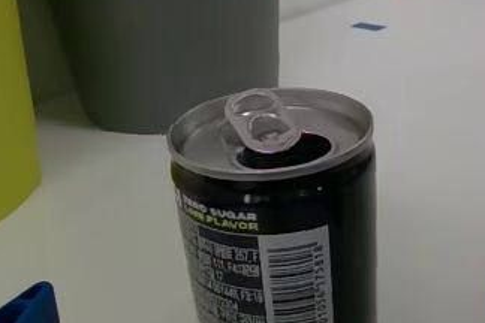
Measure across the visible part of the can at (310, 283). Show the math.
Real span ≈ 4.7 cm
Edge pixels: (193, 290), (374, 280)
Span in pixels = √((374 − 193)² + (290 − 280)²) = 181 px
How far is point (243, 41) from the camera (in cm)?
41.0
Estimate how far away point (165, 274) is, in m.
0.266
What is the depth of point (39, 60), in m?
0.490
